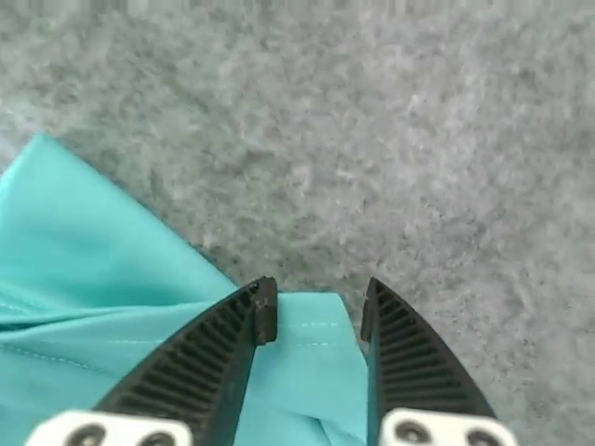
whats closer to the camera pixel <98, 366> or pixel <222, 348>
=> pixel <222, 348>
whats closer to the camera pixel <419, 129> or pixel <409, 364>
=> pixel <409, 364>
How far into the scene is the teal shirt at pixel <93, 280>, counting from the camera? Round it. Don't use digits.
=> twelve centimetres
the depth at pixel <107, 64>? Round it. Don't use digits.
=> twelve centimetres
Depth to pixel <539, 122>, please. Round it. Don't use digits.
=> thirteen centimetres
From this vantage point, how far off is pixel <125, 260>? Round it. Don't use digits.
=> twelve centimetres
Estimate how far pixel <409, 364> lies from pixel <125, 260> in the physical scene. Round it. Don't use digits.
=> eight centimetres
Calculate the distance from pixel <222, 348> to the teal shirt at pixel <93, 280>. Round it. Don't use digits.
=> five centimetres
